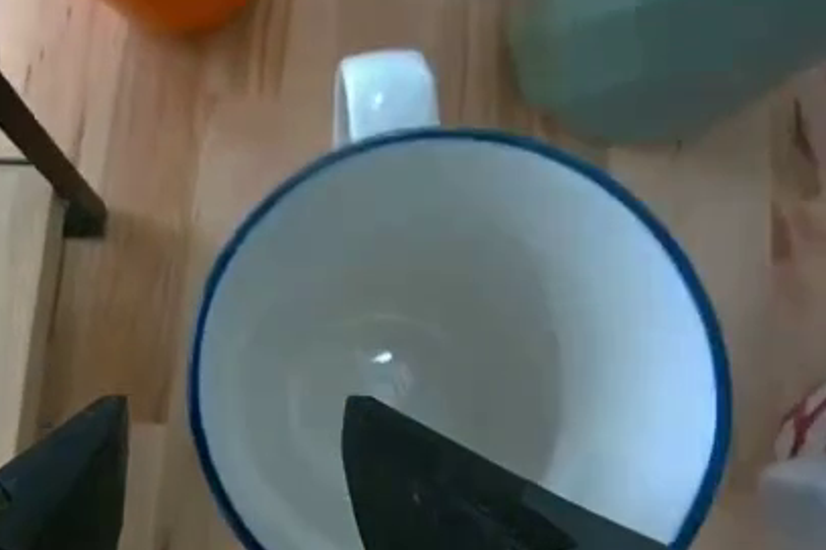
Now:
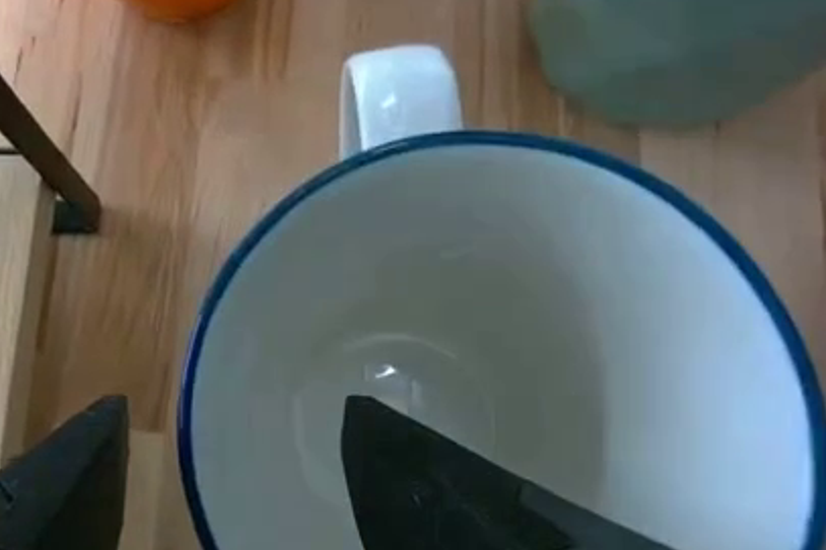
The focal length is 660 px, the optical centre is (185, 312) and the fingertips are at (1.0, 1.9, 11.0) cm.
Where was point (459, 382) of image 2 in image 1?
[438, 361]
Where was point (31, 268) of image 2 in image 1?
[43, 271]
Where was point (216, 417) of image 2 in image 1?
[222, 394]
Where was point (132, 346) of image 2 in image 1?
[136, 342]
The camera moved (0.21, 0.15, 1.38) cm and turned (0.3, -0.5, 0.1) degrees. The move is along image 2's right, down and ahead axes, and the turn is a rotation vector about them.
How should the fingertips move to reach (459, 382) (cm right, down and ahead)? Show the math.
Match in image 1: (438, 361)
Lens distortion: too large to triangulate
Depth by eye: about 13.2 cm
Right of the camera = (x - centre x) * depth / focal length = (459 - 185) * 13.2 / 660 = 5.5 cm
Down from the camera = (y - centre y) * depth / focal length = (382 - 312) * 13.2 / 660 = 1.4 cm
From the fingertips = (right, down, depth) - fingertips = (5.5, 1.4, 13.2) - (1.0, 1.9, 11.0) = (4.5, -0.5, 2.2) cm
Would the fingertips close on that exact spot? no
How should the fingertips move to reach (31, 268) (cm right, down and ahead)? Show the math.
Match in image 1: (43, 271)
Lens distortion: small
With the camera's turn undone = (43, 271) rotated by (-0.3, 0.5, -0.1) degrees = (49, 275)
Disparity in x = 49 - 31 = 18 px
Pixels from centre = 49 - 185 = -136 px
Depth = (focal length * move right - pixels from centre * move ahead) / disparity = (660 * 0.21 - (-136) * 1.38) / 18 = (138.6 - (-187.68)) / 18 = 326.28 / 18 = 18.1 cm
Right of the camera = (x - centre x) * depth / focal length = (31 - 185) * 18.1 / 660 = -4.2 cm
Down from the camera = (y - centre y) * depth / focal length = (268 - 312) * 18.1 / 660 = -1.2 cm
From the fingertips = (right, down, depth) - fingertips = (-4.2, -1.2, 18.1) - (1.0, 1.9, 11.0) = (-5.2, -3.1, 7.1) cm
Would the fingertips close on that exact spot? no
